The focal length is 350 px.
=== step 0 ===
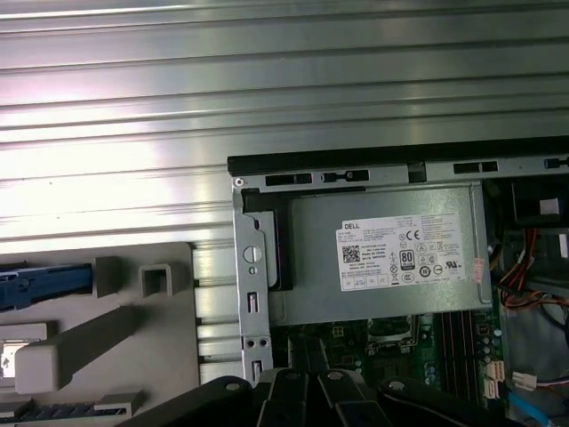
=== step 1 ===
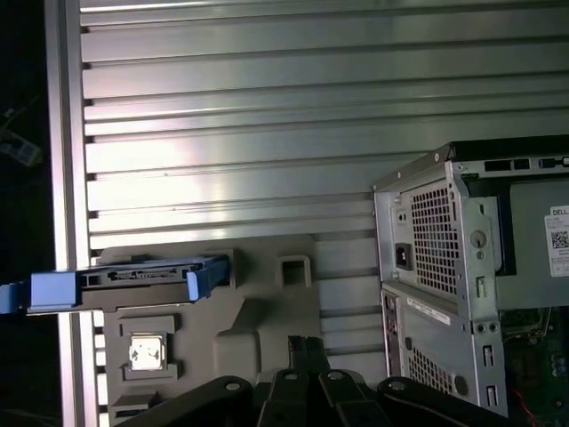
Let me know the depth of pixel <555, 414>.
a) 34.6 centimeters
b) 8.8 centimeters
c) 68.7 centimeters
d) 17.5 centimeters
a)
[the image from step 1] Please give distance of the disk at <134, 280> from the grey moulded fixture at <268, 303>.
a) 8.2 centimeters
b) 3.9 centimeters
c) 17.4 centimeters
c)
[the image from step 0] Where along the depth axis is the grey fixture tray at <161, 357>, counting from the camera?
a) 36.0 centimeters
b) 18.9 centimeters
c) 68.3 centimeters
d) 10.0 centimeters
a)
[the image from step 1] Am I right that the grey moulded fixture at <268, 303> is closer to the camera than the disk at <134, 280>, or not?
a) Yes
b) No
b)
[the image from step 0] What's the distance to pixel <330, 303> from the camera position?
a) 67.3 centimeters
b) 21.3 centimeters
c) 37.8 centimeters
b)
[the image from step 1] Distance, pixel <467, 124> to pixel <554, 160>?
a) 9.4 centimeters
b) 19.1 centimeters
b)
